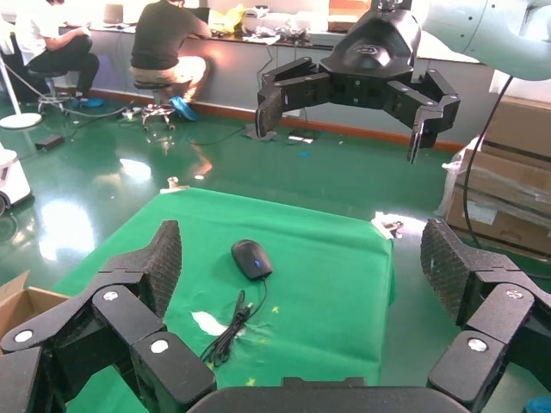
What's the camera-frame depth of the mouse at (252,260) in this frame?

2.4 feet

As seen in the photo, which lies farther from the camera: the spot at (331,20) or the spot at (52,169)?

the spot at (331,20)

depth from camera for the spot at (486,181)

5.6 feet

